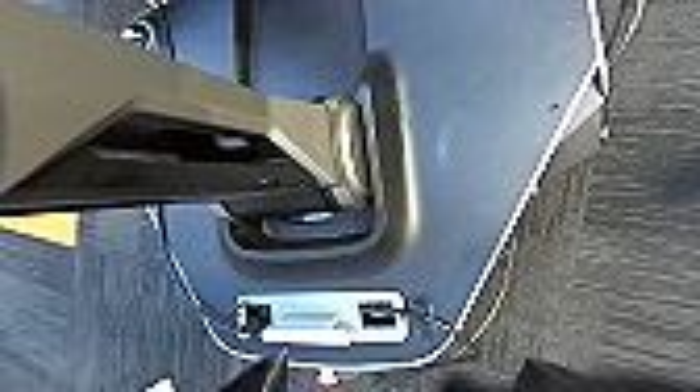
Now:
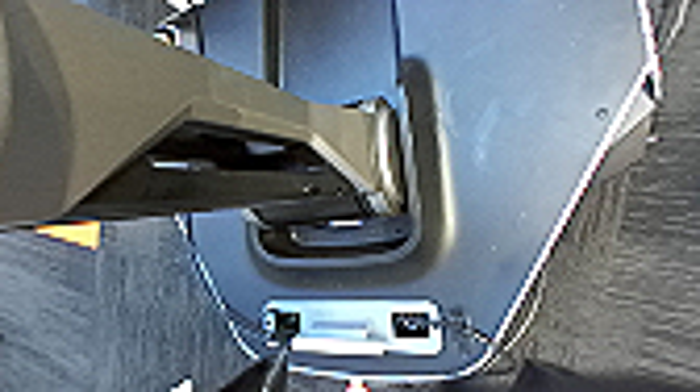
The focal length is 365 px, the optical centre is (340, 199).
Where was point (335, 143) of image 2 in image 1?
[293, 135]
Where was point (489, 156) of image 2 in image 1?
[450, 149]
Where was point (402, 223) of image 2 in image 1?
[369, 215]
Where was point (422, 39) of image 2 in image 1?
[388, 36]
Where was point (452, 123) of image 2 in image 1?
[415, 118]
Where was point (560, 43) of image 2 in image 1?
[516, 40]
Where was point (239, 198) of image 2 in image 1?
[192, 188]
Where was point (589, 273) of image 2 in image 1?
[555, 264]
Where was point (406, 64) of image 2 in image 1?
[371, 60]
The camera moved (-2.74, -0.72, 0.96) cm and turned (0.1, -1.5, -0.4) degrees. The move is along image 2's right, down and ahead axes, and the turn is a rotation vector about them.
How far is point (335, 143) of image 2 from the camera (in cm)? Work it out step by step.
Same point in image 1: (293, 135)
Lens distortion: small
Without the rotation = (293, 135) rotated by (-0.1, 1.5, 0.4) degrees = (303, 136)
Disparity in x = 303 − 335 = -32 px
Pixels from centre = 303 − 340 = -37 px
Depth = (focal length × move right − pixels from centre × move ahead) / disparity = (365 × (-2.74) − (-37) × 0.96) / (-32) = (-1000.1 − (-35.52)) / (-32) = -964.58 / (-32) = 30.1 cm
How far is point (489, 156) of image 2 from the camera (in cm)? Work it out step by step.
Same point in image 1: (450, 149)
Lens distortion: small
Without the rotation = (450, 149) rotated by (-0.1, 1.5, 0.4) degrees = (461, 150)
Disparity in x = 461 − 489 = -28 px
Pixels from centre = 461 − 340 = 121 px
Depth = (focal length × move right − pixels from centre × move ahead) / disparity = (365 × (-2.74) − 121 × 0.96) / (-28) = (-1000.1 − 116.16) / (-28) = -1116.26 / (-28) = 39.9 cm
